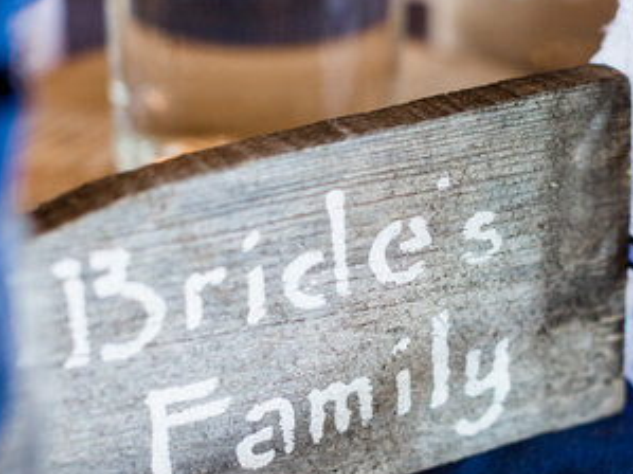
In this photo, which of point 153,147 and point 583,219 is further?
point 153,147

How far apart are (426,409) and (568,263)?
0.07 meters

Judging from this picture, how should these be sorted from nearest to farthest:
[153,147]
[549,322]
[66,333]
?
[66,333] < [549,322] < [153,147]

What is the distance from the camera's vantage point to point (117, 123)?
558 millimetres

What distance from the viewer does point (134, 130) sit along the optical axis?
0.55 meters

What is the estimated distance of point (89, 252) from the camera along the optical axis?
0.37 m

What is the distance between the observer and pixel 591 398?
0.47 metres

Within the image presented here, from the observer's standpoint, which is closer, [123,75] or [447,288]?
[447,288]

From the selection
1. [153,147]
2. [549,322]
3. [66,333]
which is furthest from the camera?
[153,147]

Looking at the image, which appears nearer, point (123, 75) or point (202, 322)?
point (202, 322)

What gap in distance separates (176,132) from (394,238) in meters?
0.16

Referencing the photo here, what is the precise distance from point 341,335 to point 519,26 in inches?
10.5

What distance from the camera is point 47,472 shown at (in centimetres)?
39

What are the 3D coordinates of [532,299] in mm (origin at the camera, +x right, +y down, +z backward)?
(69, 20, -440)

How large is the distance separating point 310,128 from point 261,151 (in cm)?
2

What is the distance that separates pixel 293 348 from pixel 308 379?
0.04ft

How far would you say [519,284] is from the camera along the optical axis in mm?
435

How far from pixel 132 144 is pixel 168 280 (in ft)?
0.58

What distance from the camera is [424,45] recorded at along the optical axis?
0.65 metres

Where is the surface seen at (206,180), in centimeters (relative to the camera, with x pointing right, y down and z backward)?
(-3, -2, -38)

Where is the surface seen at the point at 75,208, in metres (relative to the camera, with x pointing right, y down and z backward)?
(-0.06, -0.01, -0.37)

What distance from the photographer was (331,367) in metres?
0.41

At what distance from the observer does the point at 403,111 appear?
0.40m
